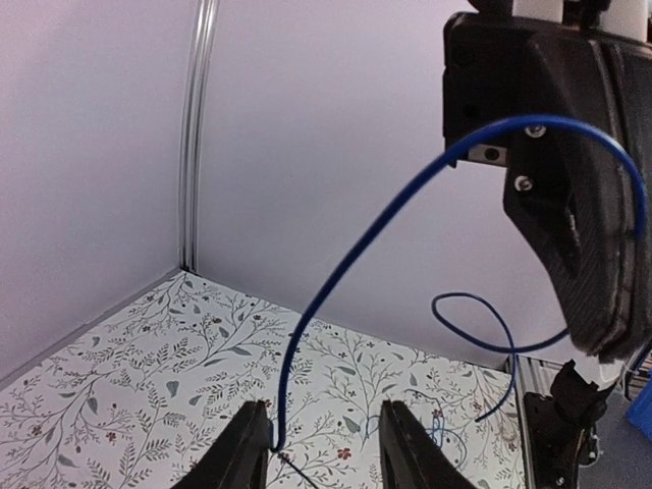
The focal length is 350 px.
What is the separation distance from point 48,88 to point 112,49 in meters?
0.129

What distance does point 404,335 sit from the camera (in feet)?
2.146

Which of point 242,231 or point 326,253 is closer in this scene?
point 326,253

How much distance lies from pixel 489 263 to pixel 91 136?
2.273 feet

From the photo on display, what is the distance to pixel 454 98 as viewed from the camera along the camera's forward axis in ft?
0.332

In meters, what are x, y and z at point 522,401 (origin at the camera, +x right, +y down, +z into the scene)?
(0.339, 0.276, 0.481)

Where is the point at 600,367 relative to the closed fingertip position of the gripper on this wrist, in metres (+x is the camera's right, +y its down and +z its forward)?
(0.339, 0.104, 0.217)

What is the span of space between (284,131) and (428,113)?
0.256 metres

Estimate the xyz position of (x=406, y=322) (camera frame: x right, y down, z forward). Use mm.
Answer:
(162, 160, 645)

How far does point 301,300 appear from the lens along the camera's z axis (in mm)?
709

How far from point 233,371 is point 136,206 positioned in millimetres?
352

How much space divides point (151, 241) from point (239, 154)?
0.253 m

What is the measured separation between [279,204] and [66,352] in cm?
46.5

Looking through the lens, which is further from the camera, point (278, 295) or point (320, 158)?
point (278, 295)

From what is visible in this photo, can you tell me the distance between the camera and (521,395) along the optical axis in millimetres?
496

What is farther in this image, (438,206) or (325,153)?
(325,153)

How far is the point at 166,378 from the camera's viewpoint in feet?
1.431

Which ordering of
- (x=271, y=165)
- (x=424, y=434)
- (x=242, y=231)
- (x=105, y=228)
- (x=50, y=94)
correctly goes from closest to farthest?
(x=424, y=434), (x=50, y=94), (x=105, y=228), (x=271, y=165), (x=242, y=231)

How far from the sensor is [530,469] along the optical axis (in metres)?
0.352

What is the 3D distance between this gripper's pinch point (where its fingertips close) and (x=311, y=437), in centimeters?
36.2

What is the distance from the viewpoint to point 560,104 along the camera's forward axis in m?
0.065

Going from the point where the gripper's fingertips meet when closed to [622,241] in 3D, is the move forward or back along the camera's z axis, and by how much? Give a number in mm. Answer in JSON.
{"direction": "back", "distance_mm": 45}

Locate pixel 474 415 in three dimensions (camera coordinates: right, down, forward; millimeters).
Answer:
(233, 271, 455)

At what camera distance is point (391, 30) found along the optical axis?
491 mm

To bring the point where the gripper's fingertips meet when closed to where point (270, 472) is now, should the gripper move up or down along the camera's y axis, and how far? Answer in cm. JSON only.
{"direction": "down", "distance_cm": 21.7}

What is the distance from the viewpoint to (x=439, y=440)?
407 mm

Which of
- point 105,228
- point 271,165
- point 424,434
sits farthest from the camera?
point 271,165
